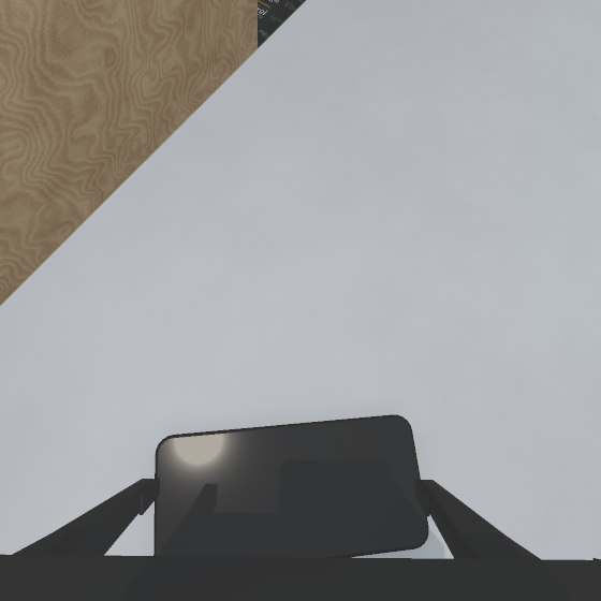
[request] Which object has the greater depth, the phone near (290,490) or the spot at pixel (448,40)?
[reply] spot at pixel (448,40)
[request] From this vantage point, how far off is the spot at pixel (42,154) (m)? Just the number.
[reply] 0.626
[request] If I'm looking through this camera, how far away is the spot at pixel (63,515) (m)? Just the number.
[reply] 0.237
